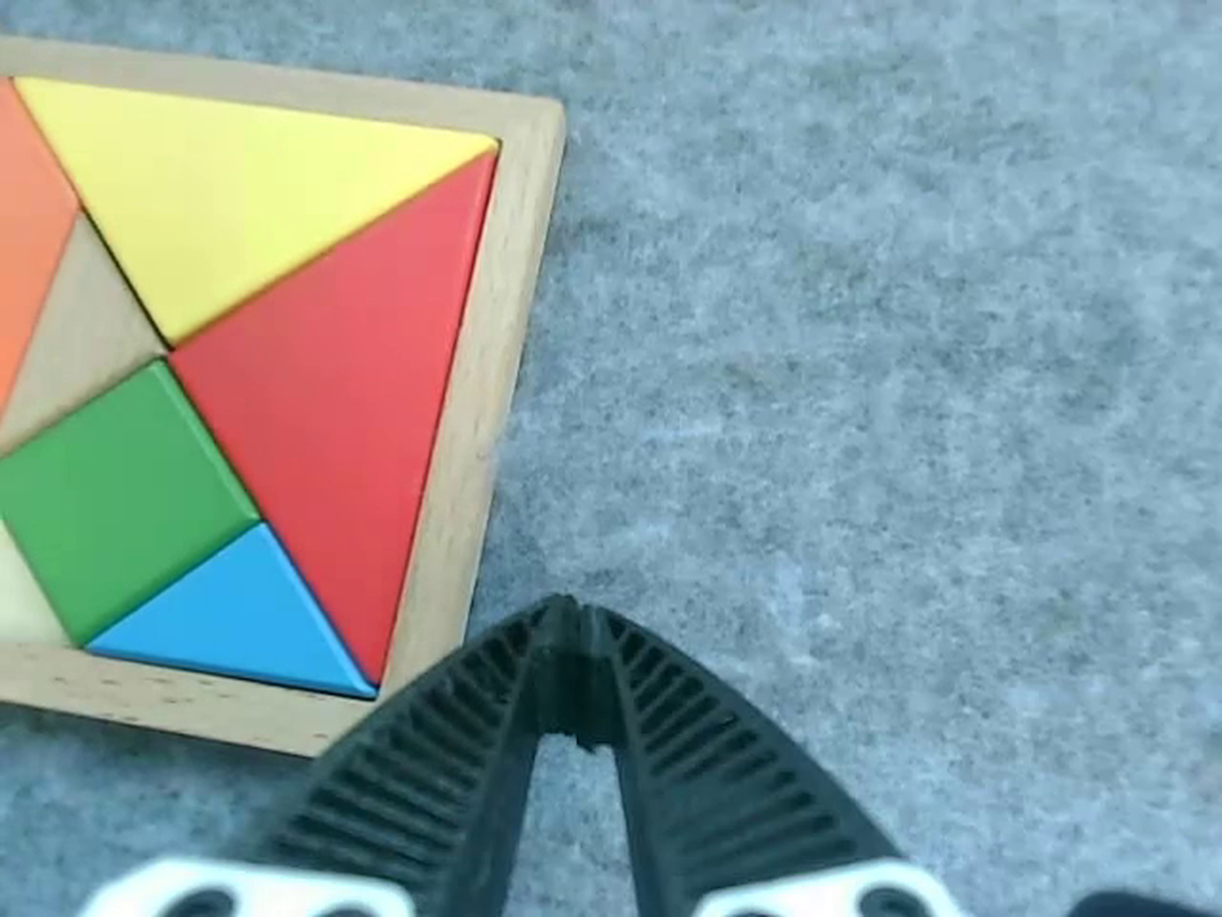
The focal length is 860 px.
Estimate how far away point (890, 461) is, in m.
0.148
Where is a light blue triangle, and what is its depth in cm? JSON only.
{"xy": [243, 619], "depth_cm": 13.5}
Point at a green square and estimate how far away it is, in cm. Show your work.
Location: (121, 495)
Opposite edges: (27, 560), (213, 444)
Apparent size = √((213 − 27)² + (560 − 444)²) = 219 px
Actual size ≈ 3.4 cm
Depth = focal length × actual size ÷ apparent size = 860 × 3.4 ÷ 219 = 13.4 cm
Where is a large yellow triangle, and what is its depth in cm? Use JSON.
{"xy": [210, 195], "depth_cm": 15.4}
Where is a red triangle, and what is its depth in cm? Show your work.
Location: (316, 383)
Opposite edges: (170, 360), (438, 419)
Apparent size = √((438 − 170)² + (419 − 360)²) = 274 px
Actual size ≈ 4.7 cm
Depth = focal length × actual size ÷ apparent size = 860 × 4.7 ÷ 274 = 14.8 cm
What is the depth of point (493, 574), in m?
0.145
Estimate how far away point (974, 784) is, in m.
0.135
